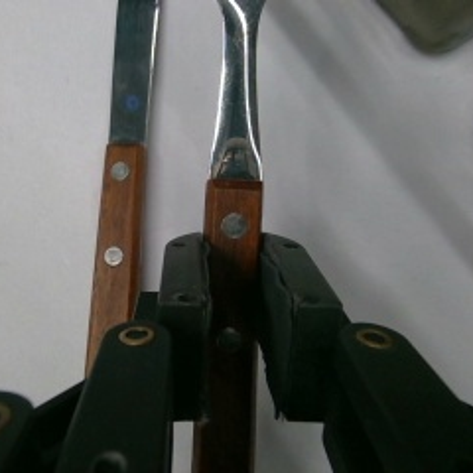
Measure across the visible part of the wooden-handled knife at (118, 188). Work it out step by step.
Real span ≈ 1.3 cm
Edge pixels: (103, 187), (144, 191)
Span in pixels = √((144 - 103)² + (191 - 187)²) = 41 px
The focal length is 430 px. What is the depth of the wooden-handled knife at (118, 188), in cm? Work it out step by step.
Depth = focal length · real span / span in pixels = 430 · 1.3 / 41 = 13.6 cm
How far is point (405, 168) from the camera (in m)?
0.132
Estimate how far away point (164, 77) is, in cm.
14.6
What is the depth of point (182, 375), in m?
0.072
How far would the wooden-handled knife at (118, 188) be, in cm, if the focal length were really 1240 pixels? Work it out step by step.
Depth = focal length · real span / span in pixels = 1240 · 1.3 / 41 = 39.3 cm
